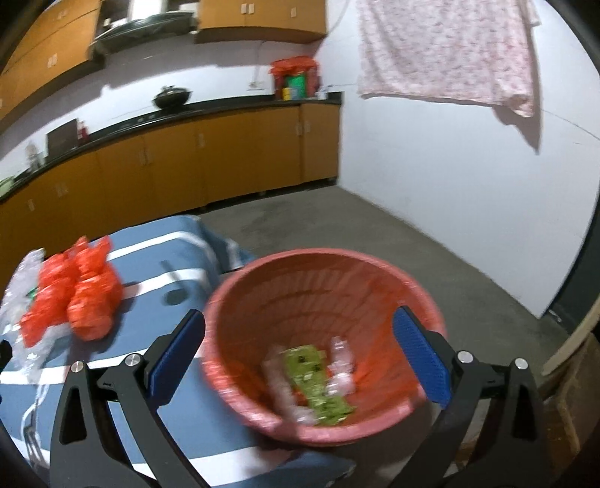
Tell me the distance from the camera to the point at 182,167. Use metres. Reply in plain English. That's 1.38 metres.
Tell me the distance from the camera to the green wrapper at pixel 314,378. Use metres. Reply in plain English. That's 0.35 metres.
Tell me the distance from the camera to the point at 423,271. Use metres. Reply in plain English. That's 1.04 metres.
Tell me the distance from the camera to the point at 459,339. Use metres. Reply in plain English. That's 0.68 metres.
